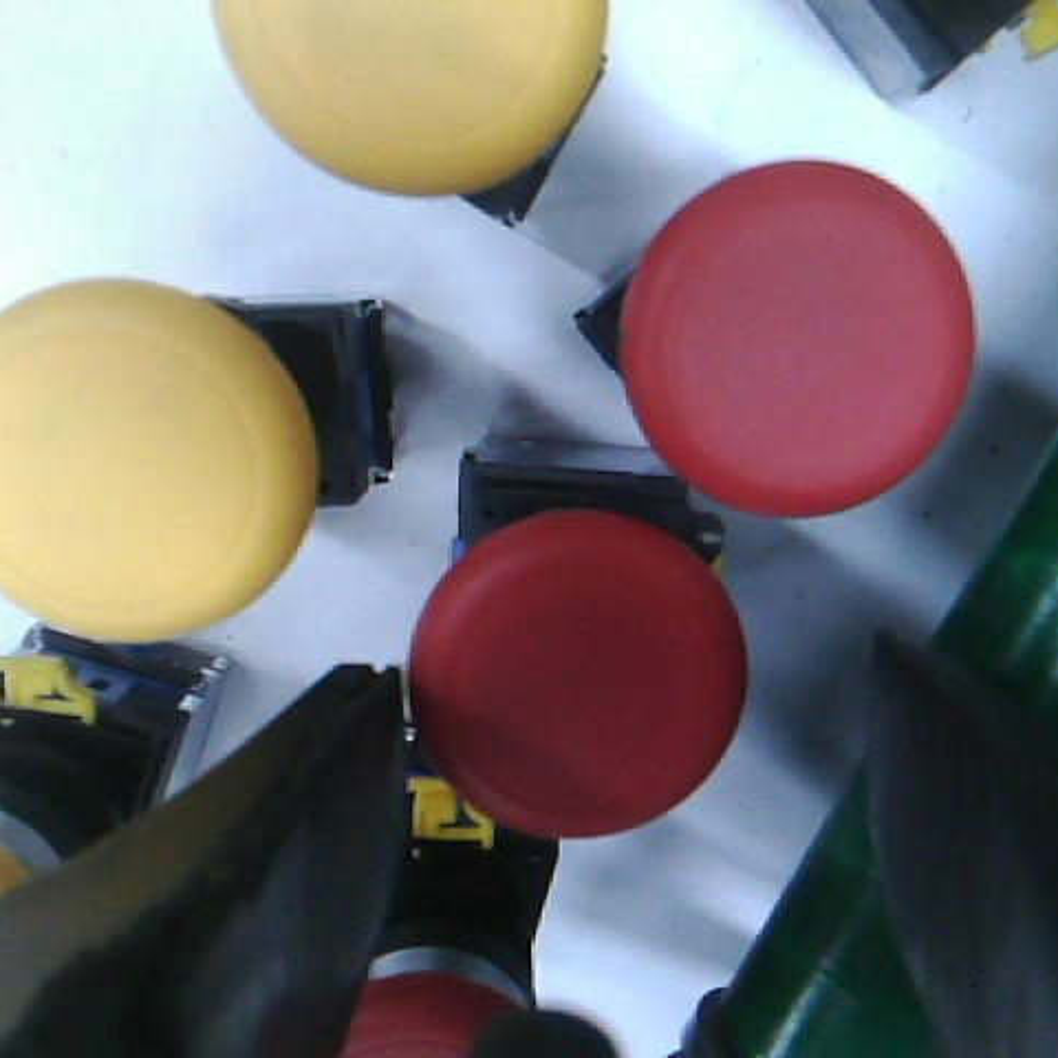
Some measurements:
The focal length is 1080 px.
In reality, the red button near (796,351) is 0.037 meters wide.
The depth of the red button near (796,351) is 0.114 meters.
